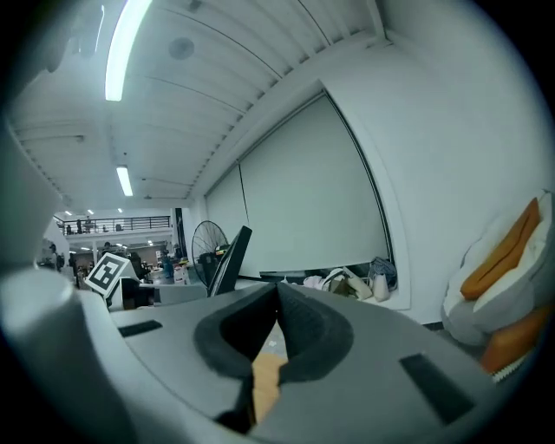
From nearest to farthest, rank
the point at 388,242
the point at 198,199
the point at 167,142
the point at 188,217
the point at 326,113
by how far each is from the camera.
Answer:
the point at 388,242 → the point at 326,113 → the point at 167,142 → the point at 198,199 → the point at 188,217

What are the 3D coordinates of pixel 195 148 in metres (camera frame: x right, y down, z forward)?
(-1.478, -1.281, 1.971)

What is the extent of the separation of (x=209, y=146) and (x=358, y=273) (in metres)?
2.935

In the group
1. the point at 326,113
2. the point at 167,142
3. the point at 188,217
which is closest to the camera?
the point at 326,113

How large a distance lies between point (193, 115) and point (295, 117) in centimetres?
139.1

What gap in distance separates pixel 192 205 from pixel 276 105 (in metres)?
3.384

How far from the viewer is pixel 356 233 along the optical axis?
1.137 metres

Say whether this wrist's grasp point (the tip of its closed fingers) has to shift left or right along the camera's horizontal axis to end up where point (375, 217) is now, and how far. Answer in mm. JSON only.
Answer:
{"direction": "right", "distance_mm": 896}

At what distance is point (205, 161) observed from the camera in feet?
7.902

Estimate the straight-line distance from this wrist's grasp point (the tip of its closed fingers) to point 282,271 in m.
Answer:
1.731

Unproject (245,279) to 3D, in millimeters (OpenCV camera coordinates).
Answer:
(-587, 1111, 2271)

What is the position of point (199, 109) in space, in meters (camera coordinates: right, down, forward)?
(-1.036, -1.470, 1.289)

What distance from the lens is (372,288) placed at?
0.892m

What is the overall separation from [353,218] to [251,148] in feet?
5.831

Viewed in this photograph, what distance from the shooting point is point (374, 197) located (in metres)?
1.024

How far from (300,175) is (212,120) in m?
1.545

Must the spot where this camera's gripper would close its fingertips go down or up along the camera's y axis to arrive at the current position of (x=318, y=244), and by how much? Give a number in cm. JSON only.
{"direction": "down", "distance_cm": 21.3}

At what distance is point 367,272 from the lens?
1105 mm

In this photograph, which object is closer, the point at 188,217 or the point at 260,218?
the point at 260,218

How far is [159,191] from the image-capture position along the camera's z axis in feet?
8.960

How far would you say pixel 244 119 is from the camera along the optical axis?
5.388 ft

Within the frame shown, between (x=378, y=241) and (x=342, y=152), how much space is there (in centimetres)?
93.3

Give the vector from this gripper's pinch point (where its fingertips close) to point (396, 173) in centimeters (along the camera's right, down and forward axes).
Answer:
(85.3, -37.9, 60.7)

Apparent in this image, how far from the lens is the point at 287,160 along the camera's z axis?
1.564 meters

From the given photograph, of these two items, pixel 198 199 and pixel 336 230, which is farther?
pixel 198 199

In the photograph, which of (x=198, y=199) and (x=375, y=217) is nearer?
(x=375, y=217)

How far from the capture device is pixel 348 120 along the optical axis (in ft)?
2.968
